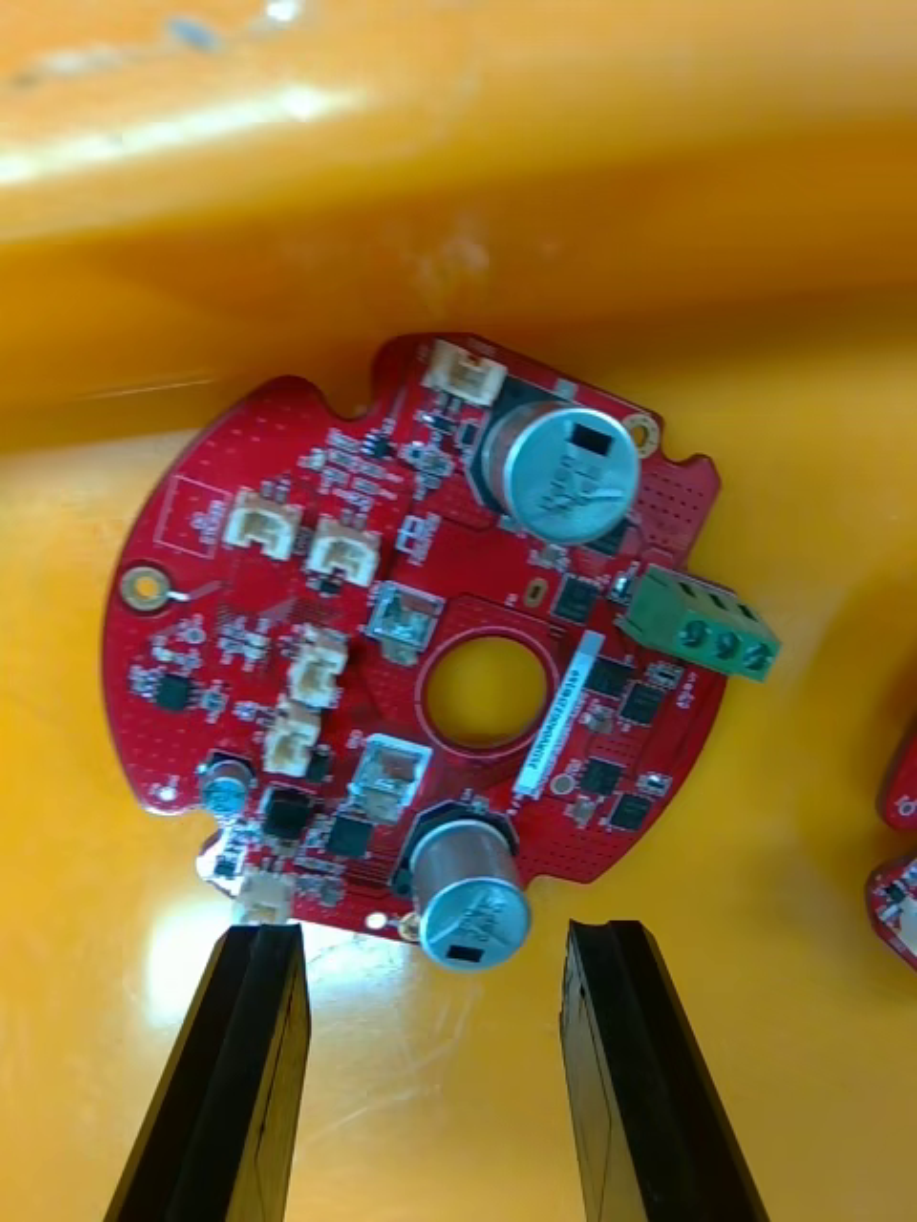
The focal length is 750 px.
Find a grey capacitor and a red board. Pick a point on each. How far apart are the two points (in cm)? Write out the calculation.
Grey capacitor: pixel (469, 898), depth ≈ 10.3 cm
Red board: pixel (285, 440), depth ≈ 9.6 cm
Offset across the image ≈ 6.6 cm
Depth offset = 10.3 − 9.6 = 0.7 cm
Distance = √(offset across the image² + depth offset²) = √(6.6² + 0.7²) = 6.6 cm
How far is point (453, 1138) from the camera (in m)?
0.142
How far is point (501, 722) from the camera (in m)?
0.116
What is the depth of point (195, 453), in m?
0.095
